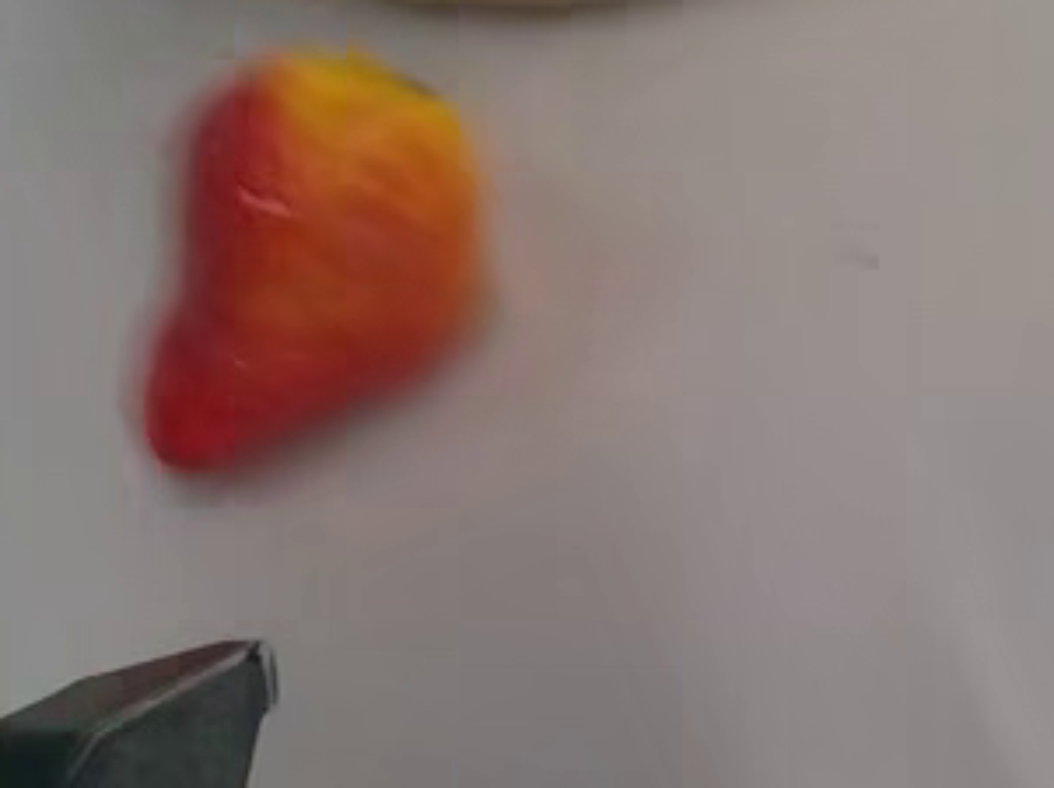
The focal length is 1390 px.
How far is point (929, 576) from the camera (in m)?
0.190
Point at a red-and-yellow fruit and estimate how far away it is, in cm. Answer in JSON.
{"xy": [309, 250], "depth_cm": 19.6}
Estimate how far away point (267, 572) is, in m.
0.215
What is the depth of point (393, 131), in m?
0.198
